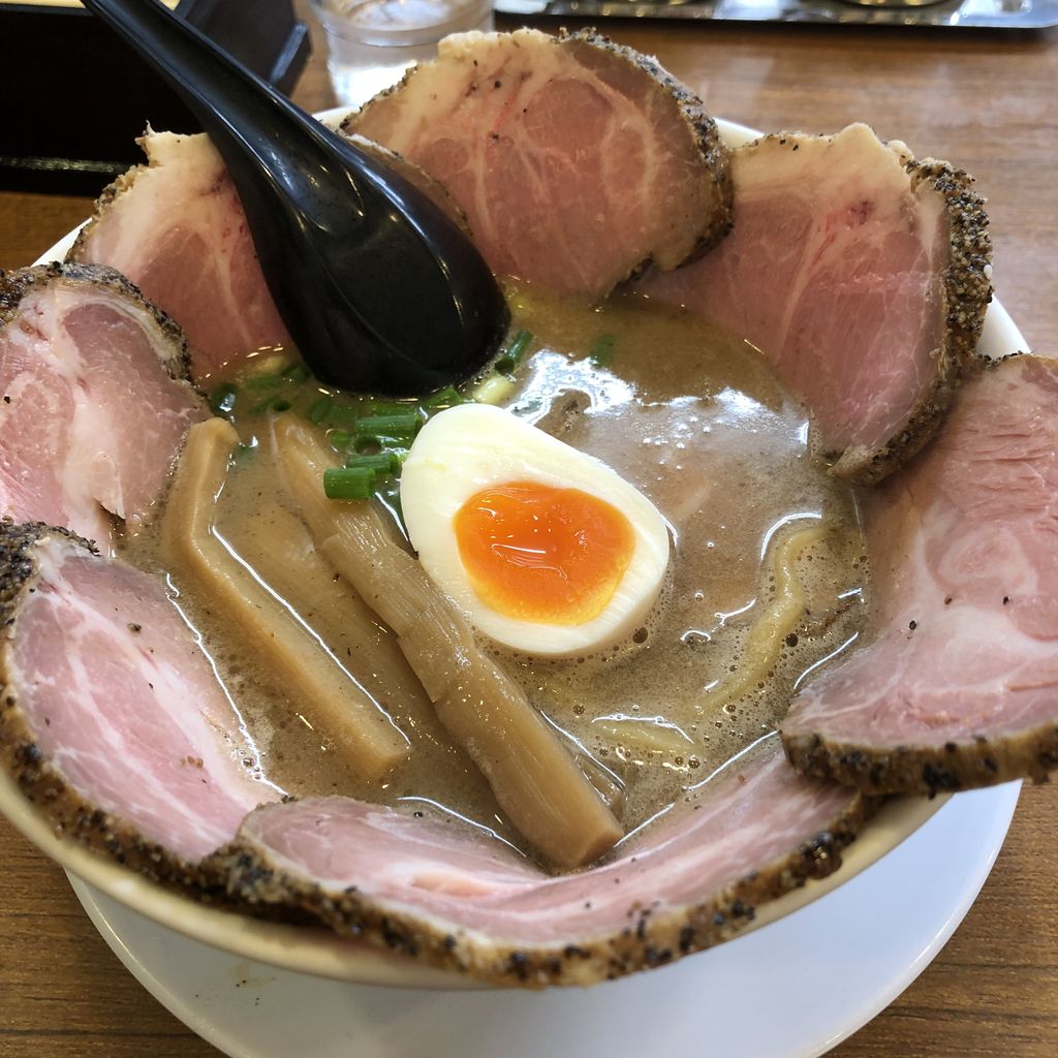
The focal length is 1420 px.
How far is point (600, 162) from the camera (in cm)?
31.3
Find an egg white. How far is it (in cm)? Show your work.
Position in the image: (509, 459)
Opposite edges: (415, 438), (645, 616)
Apparent size = √((645 - 415)² + (616 - 438)²) = 291 px
Physical size ≈ 5.7 cm
Distance = focal length × physical size / apparent size = 1420 × 5.7 / 291 = 27.8 cm
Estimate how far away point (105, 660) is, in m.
0.242
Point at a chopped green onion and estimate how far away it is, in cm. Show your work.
Position in the image: (387, 426)
Opposite edges: (354, 428), (422, 424)
Apparent size = √((422 - 354)² + (428 - 424)²) = 68 px
Physical size ≈ 1.4 cm
Distance = focal length × physical size / apparent size = 1420 × 1.4 / 68 = 29.2 cm
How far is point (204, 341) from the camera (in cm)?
31.6
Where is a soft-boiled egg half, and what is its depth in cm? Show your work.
Position in the image: (531, 533)
Opposite edges: (412, 444), (642, 618)
Apparent size = √((642 - 412)² + (618 - 444)²) = 288 px
Physical size ≈ 5.5 cm
Distance = focal length × physical size / apparent size = 1420 × 5.5 / 288 = 27.1 cm
